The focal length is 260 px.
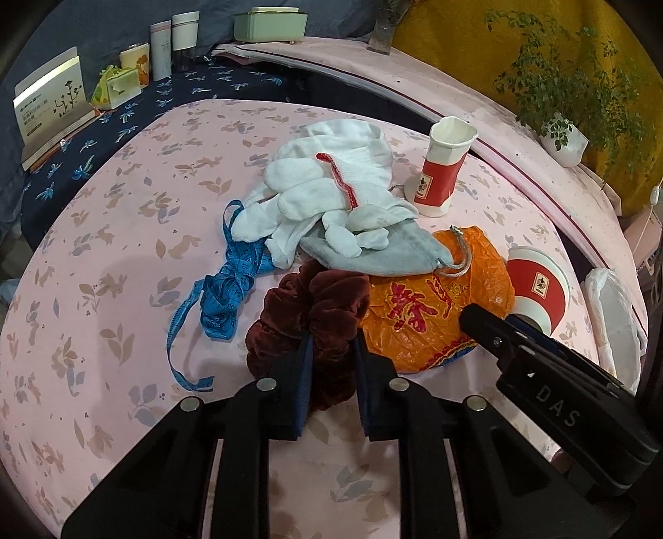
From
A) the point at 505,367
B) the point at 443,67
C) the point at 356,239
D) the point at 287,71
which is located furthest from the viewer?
the point at 443,67

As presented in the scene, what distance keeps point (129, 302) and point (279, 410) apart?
0.140 metres

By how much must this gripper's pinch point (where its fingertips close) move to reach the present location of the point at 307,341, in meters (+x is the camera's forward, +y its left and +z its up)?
(-0.022, 0.011, 0.003)

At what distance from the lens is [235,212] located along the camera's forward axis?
157 mm

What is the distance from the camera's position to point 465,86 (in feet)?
2.222

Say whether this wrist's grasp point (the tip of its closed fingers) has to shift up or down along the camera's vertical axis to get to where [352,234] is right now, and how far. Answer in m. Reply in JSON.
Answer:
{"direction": "up", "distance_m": 0.056}

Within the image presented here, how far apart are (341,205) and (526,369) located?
0.141 m

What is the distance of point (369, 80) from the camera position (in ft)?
1.248

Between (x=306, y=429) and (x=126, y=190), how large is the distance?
26.8cm

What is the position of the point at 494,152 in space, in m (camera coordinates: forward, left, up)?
(0.325, -0.266, 0.192)

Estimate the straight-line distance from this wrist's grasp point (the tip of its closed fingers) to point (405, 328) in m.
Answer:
0.042

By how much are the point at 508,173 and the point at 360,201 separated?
1.097ft

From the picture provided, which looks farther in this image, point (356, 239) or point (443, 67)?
point (443, 67)

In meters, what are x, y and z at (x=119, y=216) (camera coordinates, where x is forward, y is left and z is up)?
(0.170, 0.196, 0.048)

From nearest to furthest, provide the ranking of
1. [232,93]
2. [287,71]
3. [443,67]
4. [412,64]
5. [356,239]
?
1. [356,239]
2. [232,93]
3. [287,71]
4. [412,64]
5. [443,67]

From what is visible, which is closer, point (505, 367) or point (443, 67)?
point (505, 367)

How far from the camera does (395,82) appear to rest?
1.205ft

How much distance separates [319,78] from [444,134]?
1.697ft

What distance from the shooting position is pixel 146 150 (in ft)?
0.758

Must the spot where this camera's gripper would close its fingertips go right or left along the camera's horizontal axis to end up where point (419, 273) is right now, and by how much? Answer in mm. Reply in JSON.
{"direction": "right", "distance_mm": 55}

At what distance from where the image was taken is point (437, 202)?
0.211 m

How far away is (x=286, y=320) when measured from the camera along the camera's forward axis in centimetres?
12.1

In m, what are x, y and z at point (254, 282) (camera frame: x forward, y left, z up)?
(0.159, 0.050, -0.008)

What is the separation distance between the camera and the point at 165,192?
0.194m

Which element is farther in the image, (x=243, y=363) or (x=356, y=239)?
(x=356, y=239)

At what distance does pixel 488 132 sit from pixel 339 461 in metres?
0.475

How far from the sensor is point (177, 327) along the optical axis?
10.2 cm
